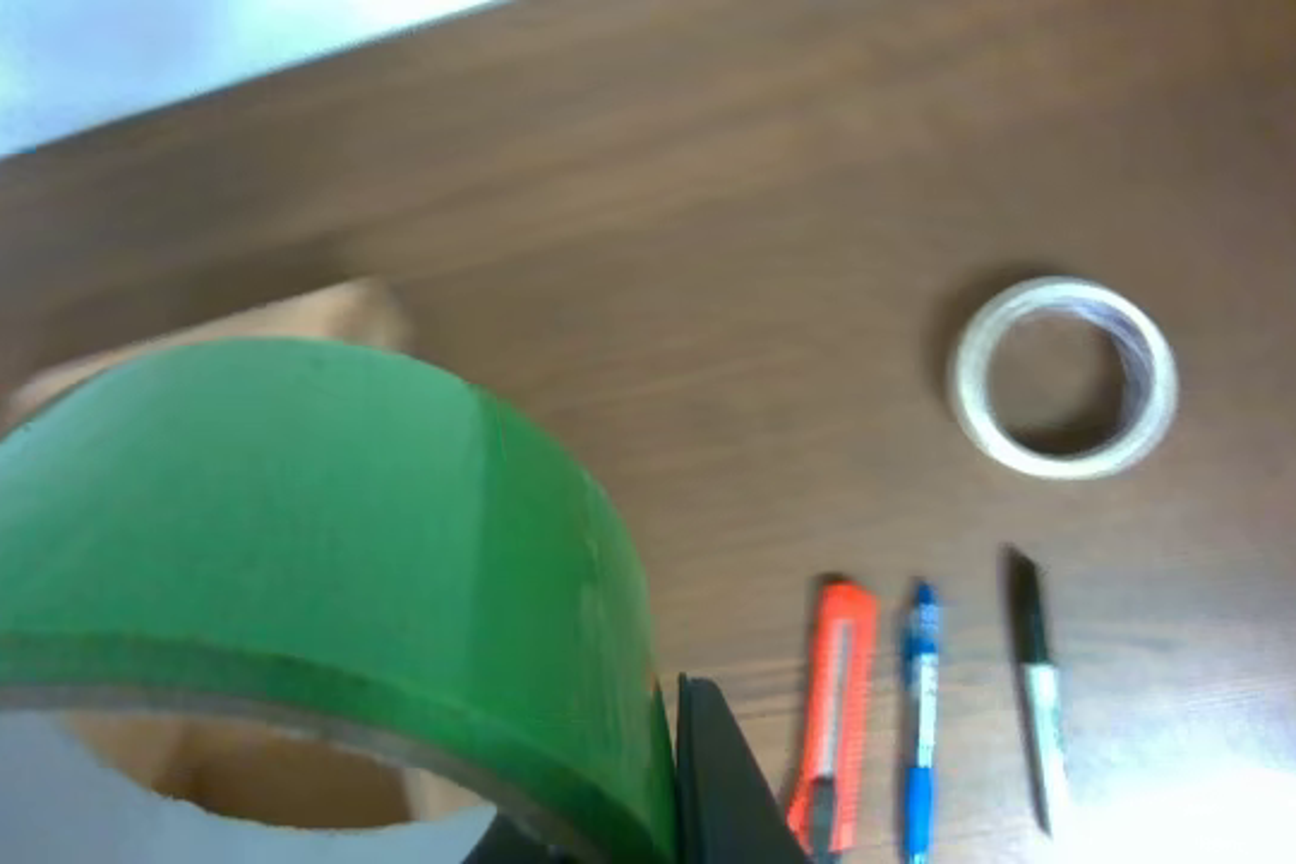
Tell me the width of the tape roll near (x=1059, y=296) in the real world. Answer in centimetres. 10.3
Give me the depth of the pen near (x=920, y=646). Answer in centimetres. 38.4
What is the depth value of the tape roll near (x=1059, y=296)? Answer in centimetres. 37.1
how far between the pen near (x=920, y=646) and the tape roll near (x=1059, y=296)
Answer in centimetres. 18.3
